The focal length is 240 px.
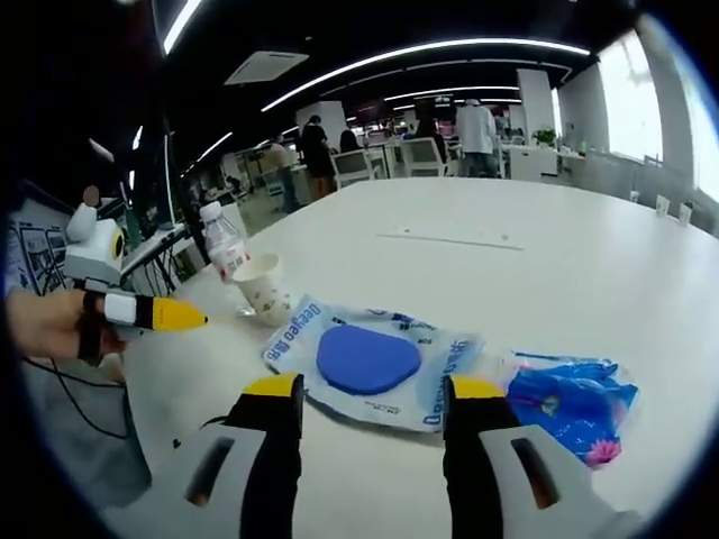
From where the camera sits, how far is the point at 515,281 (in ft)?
0.93

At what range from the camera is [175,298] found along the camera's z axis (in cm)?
44.4

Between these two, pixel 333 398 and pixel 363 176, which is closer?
pixel 333 398

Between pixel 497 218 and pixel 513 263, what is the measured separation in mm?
197

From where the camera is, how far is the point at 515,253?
1.112ft

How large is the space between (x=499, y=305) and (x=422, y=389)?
0.473ft

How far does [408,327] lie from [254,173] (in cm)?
597.0

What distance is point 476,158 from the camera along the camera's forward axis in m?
2.28

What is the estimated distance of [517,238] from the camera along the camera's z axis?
37.7cm

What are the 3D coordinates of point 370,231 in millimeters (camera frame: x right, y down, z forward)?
(0, -91, 521)

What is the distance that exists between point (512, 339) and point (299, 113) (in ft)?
20.51

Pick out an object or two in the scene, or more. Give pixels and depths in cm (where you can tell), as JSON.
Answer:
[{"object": "blue tissue pack", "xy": [570, 402]}, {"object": "cup", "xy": [264, 288], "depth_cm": 26.6}, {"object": "thin white strip", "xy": [449, 238], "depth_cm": 42.2}, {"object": "wipes pack", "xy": [371, 362], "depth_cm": 21.2}]

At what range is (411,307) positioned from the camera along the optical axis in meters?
0.29

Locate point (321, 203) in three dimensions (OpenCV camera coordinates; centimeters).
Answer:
(-18.4, -26.2, 85.9)

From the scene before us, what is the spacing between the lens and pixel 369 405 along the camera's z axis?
0.17 metres

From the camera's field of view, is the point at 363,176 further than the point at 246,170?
No

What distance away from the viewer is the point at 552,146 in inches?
85.19

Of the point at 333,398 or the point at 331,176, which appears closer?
the point at 333,398
